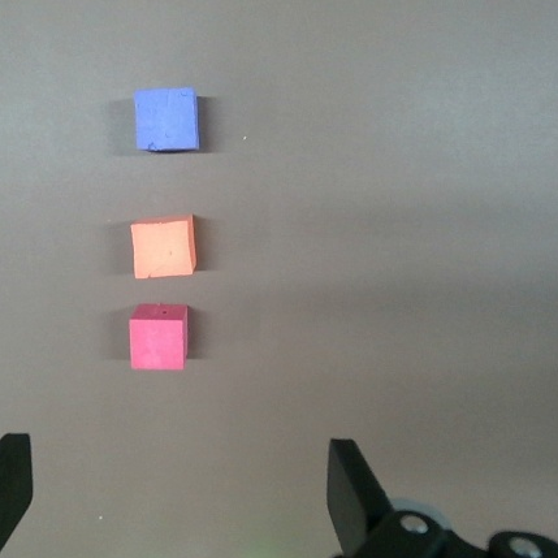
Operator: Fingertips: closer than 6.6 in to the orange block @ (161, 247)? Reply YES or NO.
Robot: NO
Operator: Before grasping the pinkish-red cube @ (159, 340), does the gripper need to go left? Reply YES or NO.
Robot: YES
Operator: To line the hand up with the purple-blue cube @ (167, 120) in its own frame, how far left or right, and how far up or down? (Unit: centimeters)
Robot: left by 3.6 cm, up by 18.9 cm
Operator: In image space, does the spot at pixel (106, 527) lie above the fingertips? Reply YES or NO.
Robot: NO
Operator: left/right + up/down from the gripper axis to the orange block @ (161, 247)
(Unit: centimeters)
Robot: left by 4.4 cm, up by 5.9 cm
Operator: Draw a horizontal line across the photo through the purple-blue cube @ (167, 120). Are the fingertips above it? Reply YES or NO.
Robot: NO
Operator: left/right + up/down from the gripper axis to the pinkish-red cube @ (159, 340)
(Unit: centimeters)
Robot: left by 4.9 cm, down by 4.4 cm
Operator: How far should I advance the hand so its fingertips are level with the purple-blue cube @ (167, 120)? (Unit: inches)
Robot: approximately 14.3 in
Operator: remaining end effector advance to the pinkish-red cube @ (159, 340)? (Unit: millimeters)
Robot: approximately 396 mm
